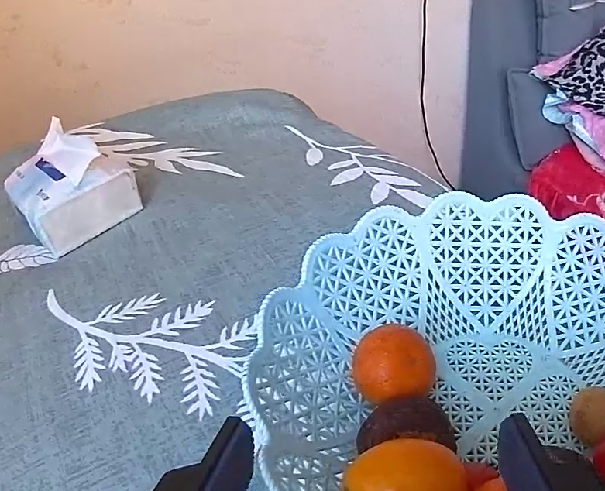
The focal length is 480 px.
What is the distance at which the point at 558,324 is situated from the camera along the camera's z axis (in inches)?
9.02

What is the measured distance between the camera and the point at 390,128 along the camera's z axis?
1467mm

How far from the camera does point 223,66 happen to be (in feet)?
3.78

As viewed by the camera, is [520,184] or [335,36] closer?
[335,36]

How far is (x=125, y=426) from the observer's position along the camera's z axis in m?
0.22

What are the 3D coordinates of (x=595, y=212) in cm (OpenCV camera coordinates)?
(80.4, -11.2, 114.6)

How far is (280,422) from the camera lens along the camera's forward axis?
172mm

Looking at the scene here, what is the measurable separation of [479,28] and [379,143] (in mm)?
518

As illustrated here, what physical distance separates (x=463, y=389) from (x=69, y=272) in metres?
0.29

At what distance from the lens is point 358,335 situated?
0.23 metres

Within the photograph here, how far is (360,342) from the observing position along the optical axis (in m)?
0.21

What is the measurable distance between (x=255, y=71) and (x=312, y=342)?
3.650ft

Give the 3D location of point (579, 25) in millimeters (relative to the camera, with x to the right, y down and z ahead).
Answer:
(848, -744, 1235)

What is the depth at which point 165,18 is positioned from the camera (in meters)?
1.03

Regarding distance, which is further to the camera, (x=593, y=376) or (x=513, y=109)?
(x=513, y=109)

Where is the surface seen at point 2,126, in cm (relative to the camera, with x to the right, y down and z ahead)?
(-72.4, -29.9, 95.5)

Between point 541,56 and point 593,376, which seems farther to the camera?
point 541,56

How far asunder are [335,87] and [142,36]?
56.0cm

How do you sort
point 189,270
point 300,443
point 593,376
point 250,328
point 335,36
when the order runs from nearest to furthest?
point 300,443
point 593,376
point 250,328
point 189,270
point 335,36

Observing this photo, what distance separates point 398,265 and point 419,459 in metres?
0.12

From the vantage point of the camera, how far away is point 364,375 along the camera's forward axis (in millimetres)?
200

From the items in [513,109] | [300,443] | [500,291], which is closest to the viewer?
[300,443]

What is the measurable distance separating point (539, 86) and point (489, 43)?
0.726ft
